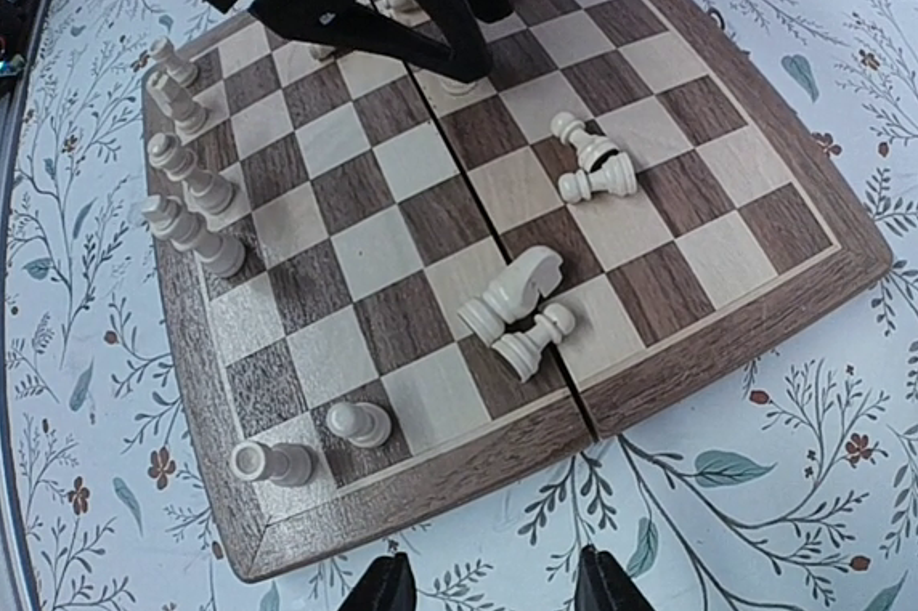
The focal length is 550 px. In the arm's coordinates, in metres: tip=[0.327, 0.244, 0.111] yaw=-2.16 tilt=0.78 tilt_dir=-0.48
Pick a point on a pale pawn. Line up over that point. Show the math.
Pale pawn: at (615, 177)
Where the gripper would land: (520, 529)
Error right in the image ≈ 0.041 m
Error up in the image ≈ 0.120 m
Image right, in the arm's axes = (cos(yaw), sin(yaw)) = (cos(-2.16), sin(-2.16)) = (-0.556, -0.831)
Image up, in the arm's axes = (-sin(yaw), cos(yaw)) = (0.831, -0.556)
Move = error right * image right + error up * image up = 0.041 * (-0.556, -0.831) + 0.120 * (0.831, -0.556) = (0.077, -0.101) m
Target = tip + move = (0.327, 0.244) + (0.077, -0.101) = (0.404, 0.143) m
Distance to move = sqrt(0.077^2 + (-0.101)^2) = 0.127 m
Lined up before moving (within 0.02 m)? 0.127 >= 0.02, so no
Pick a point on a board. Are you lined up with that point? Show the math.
Board: at (390, 190)
Where the gripper would land: (520, 529)
Error right in the image ≈ -0.045 m
Error up in the image ≈ 0.130 m
Image right, in the arm's axes = (cos(yaw), sin(yaw)) = (cos(-2.16), sin(-2.16)) = (-0.556, -0.831)
Image up, in the arm's axes = (-sin(yaw), cos(yaw)) = (0.831, -0.556)
Move = error right * image right + error up * image up = -0.045 * (-0.556, -0.831) + 0.130 * (0.831, -0.556) = (0.133, -0.035) m
Target = tip + move = (0.327, 0.244) + (0.133, -0.035) = (0.460, 0.209) m
Distance to move = sqrt(0.133^2 + (-0.035)^2) = 0.138 m
Lined up (within 0.02 m)? 0.138 >= 0.02, so no
